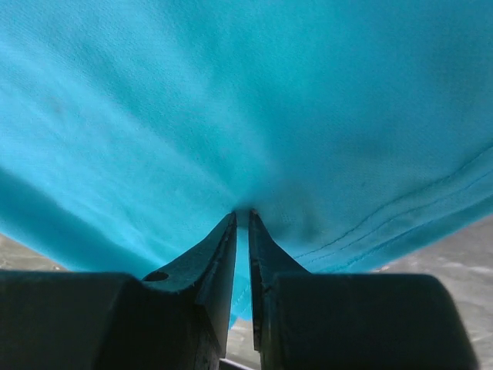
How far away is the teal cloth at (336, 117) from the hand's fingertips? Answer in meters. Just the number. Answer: 0.071
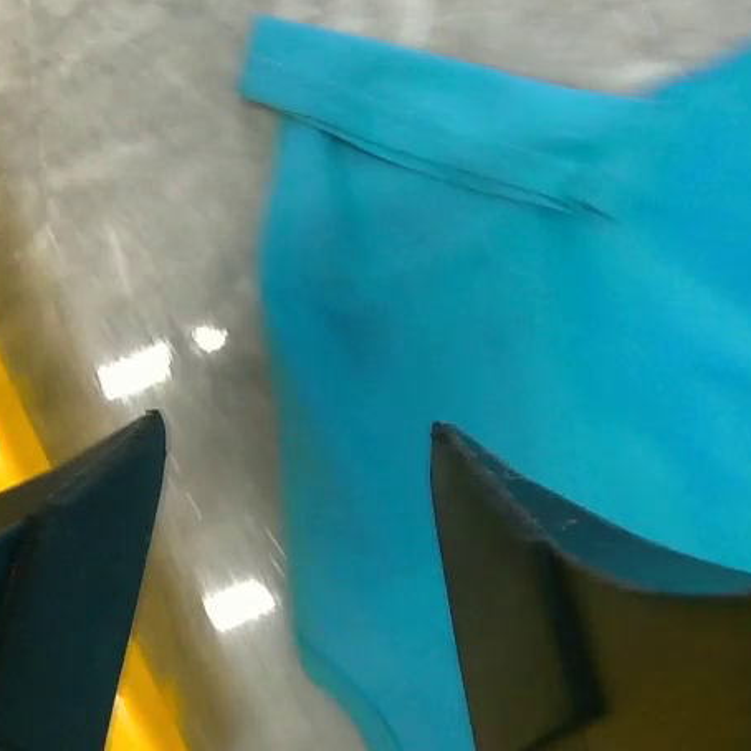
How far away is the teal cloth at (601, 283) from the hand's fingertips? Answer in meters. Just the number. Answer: 0.167
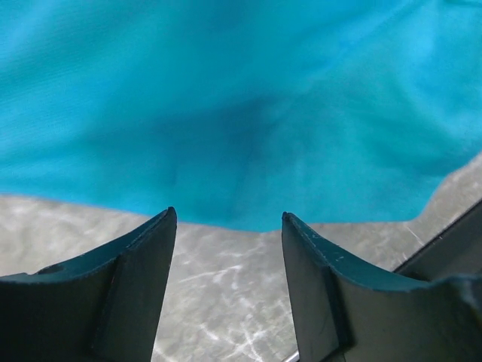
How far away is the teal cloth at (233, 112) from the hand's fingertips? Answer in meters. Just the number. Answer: 0.056
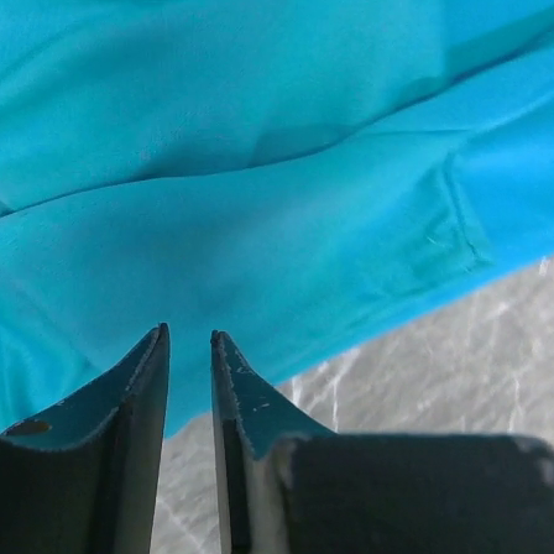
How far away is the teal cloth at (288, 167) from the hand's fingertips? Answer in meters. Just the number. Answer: 0.074
